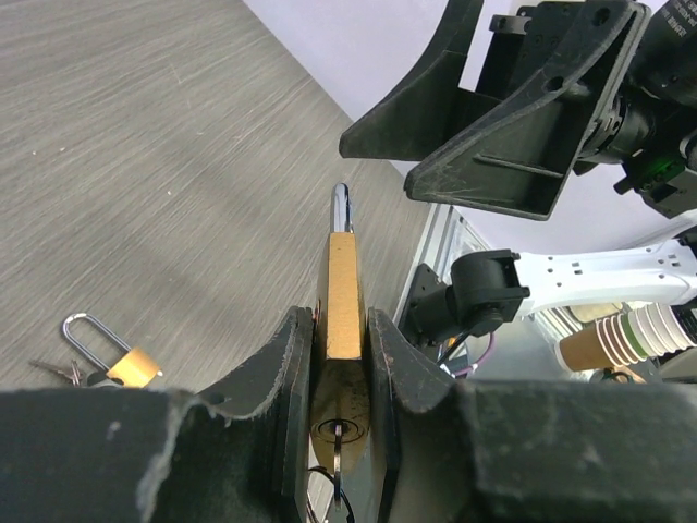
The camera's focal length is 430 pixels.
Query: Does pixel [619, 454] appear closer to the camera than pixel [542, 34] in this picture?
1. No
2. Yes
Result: 2
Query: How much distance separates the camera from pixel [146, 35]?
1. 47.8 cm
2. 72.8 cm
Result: 1
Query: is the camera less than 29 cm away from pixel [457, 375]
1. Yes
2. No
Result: 2
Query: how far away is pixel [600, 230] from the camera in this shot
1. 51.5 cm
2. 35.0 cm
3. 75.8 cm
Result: 3
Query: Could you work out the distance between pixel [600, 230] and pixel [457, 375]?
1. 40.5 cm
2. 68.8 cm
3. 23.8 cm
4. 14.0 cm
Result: 1
